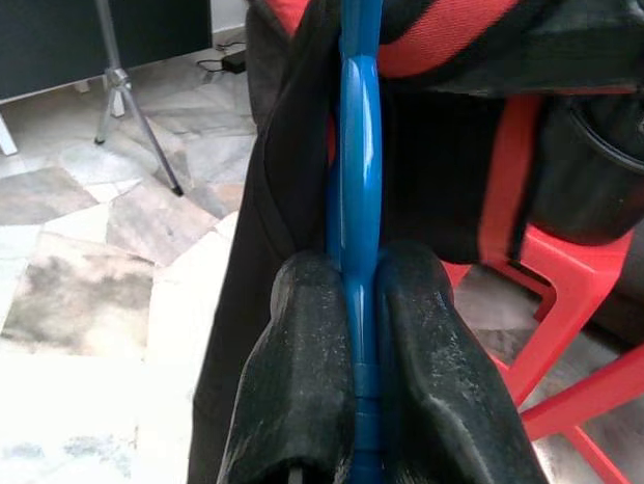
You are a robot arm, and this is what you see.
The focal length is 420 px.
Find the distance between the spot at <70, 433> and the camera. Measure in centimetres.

80

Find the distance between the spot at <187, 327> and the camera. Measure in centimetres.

99

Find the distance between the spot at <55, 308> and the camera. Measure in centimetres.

96

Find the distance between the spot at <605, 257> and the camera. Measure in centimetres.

79

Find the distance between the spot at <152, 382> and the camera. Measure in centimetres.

89

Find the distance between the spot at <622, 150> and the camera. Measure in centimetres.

65

